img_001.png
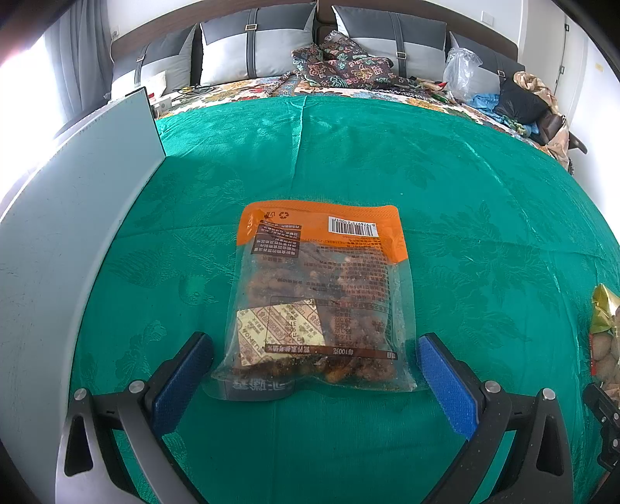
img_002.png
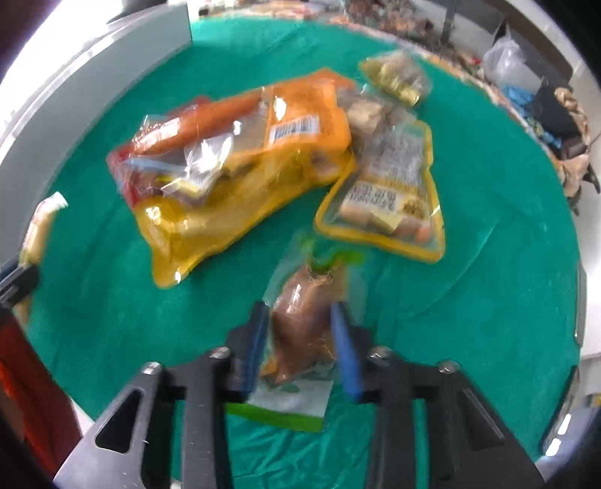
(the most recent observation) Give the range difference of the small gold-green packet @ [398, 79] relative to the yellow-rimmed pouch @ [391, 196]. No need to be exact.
Depth-wise, the small gold-green packet @ [398, 79] exceeds the yellow-rimmed pouch @ [391, 196] by 3 centimeters.
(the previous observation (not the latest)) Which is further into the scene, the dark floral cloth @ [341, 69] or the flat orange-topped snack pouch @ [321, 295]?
Of the two, the dark floral cloth @ [341, 69] and the flat orange-topped snack pouch @ [321, 295], the farther is the dark floral cloth.
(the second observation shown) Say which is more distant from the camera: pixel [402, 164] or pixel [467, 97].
Looking at pixel [402, 164] and pixel [467, 97], the one further back is pixel [467, 97].
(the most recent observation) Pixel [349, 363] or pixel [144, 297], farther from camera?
Looking at pixel [349, 363] and pixel [144, 297], the one further back is pixel [144, 297].
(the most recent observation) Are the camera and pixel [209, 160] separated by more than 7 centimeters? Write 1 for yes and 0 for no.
1
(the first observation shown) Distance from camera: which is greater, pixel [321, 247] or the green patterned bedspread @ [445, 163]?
Given pixel [321, 247] and the green patterned bedspread @ [445, 163], the farther one from the lens is the green patterned bedspread @ [445, 163].
